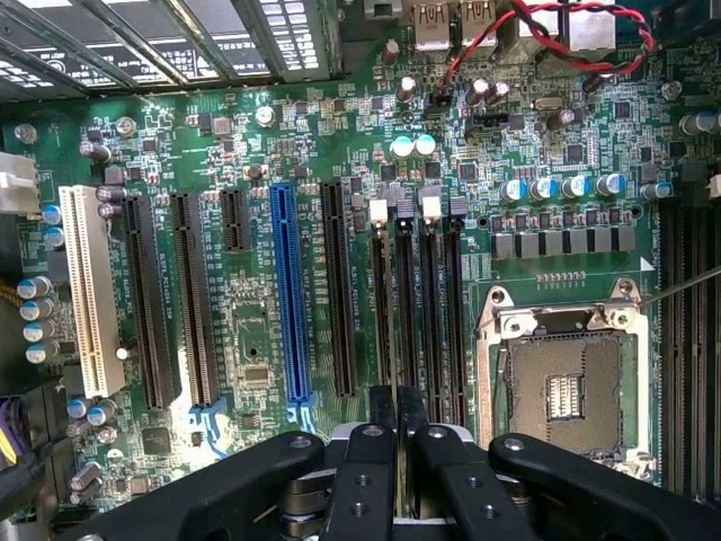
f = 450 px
Question: Pixel (568, 320): more than 42 centimeters from the lens or not?
A) Yes B) No
Answer: B

Question: Find the real distance, not the image one, between pixel (622, 173) and pixel (56, 224).
A) 24.1 centimeters B) 5.5 centimeters C) 14.8 centimeters D) 9.0 centimeters
Answer: A

Question: Between pixel (313, 479) and pixel (250, 141), which is nearer the lens?
A) pixel (313, 479) B) pixel (250, 141)
Answer: A

Question: How far is pixel (56, 224) from where the picture was taken?
A) 2.5 centimeters B) 9.4 centimeters C) 18.5 centimeters D) 4.8 centimeters
Answer: C

Question: Pixel (622, 173) is how far from the camera?
A) 2.2 centimeters B) 18.9 centimeters C) 9.3 centimeters D) 4.6 centimeters
Answer: B

